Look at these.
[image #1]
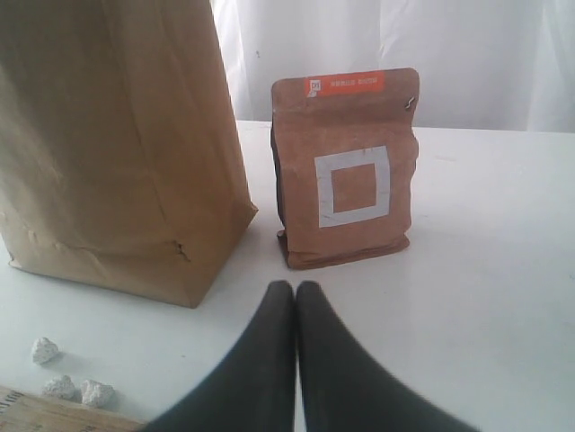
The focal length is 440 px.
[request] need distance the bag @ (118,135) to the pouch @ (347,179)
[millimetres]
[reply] approx 194 mm
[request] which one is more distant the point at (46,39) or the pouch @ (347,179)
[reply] the pouch @ (347,179)
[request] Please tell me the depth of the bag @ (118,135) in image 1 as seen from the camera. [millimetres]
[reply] I'd estimate 298 mm.
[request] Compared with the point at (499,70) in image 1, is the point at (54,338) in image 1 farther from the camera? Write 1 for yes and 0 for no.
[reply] 0
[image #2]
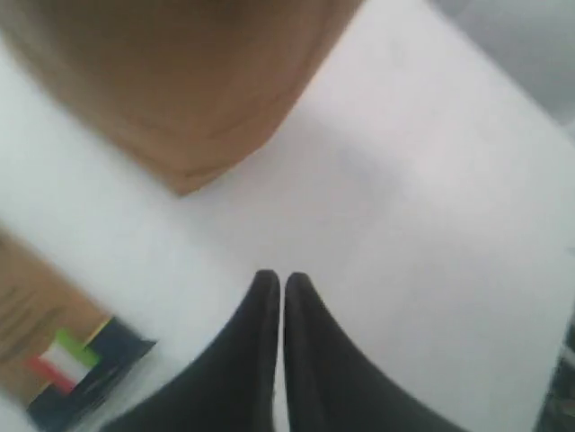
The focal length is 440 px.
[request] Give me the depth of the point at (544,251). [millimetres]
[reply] The camera is 526 mm from the point at (544,251).
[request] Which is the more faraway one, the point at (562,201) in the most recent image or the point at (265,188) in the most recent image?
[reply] The point at (562,201) in the most recent image lies farther out.
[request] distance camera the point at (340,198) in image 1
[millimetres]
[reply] It's roughly 398 mm from the lens.
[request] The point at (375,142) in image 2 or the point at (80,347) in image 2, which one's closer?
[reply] That would be the point at (80,347) in image 2.
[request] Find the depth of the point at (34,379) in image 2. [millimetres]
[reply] Its depth is about 315 mm.
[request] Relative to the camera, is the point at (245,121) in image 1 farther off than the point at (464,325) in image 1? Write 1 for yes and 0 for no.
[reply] 1
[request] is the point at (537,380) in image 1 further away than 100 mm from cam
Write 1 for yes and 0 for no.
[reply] 1
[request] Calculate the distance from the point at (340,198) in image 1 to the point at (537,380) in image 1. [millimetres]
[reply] roughly 199 mm
